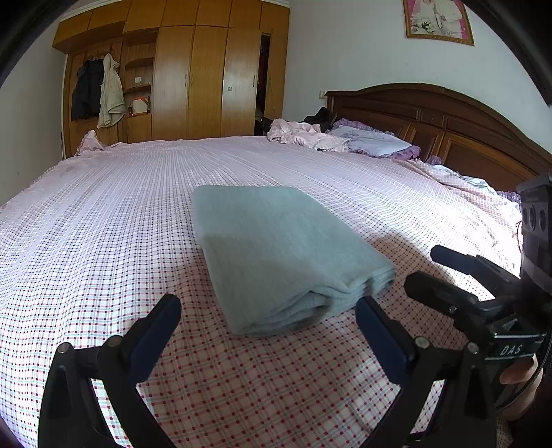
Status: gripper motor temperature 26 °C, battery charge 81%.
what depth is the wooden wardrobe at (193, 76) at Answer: 177.8 cm.
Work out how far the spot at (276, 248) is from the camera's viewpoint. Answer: 15.9 cm.
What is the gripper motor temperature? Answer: 26 °C
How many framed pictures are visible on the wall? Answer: One
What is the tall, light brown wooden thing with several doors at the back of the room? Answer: It is a wooden wardrobe.
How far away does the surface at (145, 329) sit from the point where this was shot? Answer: 7.1 cm.
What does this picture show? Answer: A folded grey-green cloth lies on a bed with a checked cover, between black gripper fingers, with a wooden wardrobe and a dark headboard behind.
